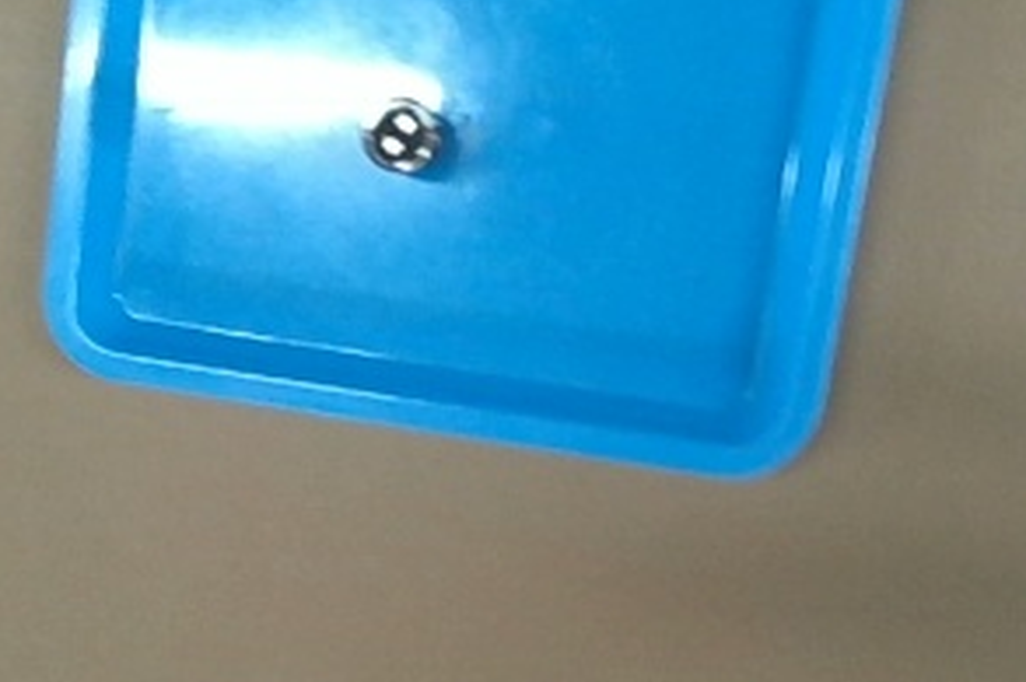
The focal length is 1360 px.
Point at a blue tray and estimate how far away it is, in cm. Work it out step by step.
Pixel: (467, 106)
Endpoints: (69, 59), (868, 160)
Size in pixels = √((868 − 69)² + (160 − 59)²) = 805 px
Real size ≈ 33.5 cm
Depth = focal length × real size / size in pixels = 1360 × 33.5 / 805 = 56.6 cm
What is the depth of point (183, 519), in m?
0.622
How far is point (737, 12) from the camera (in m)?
0.570
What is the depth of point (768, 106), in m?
0.575
